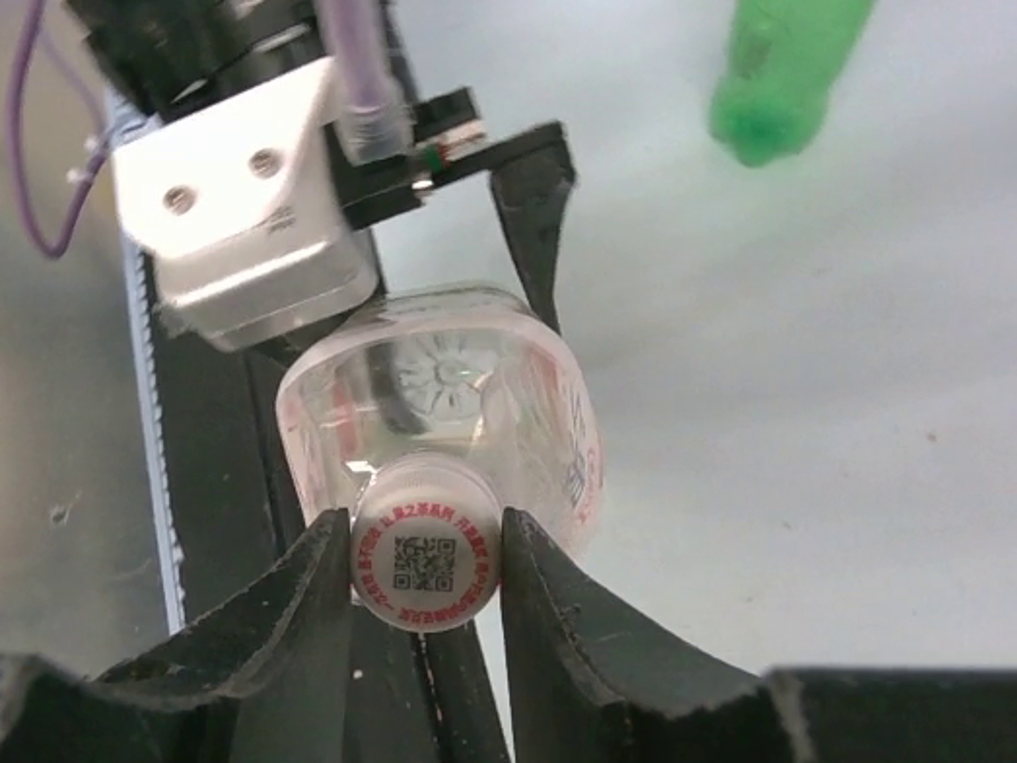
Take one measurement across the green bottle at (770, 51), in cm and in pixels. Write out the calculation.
Physical size ~ 5.7 cm
Edge pixels: (729, 38), (838, 75)
Size in the image = sqrt((838 - 729)**2 + (75 - 38)**2) = 115 px
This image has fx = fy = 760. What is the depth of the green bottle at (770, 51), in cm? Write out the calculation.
Distance from the camera = focal length * physical size / size in the image = 760 * 5.7 / 115 = 37.7 cm
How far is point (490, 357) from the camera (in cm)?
18.4
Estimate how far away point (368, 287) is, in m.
0.166
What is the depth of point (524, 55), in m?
0.498
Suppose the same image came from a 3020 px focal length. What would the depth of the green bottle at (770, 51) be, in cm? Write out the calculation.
Distance from the camera = focal length * physical size / size in the image = 3020 * 5.7 / 115 = 149.7 cm
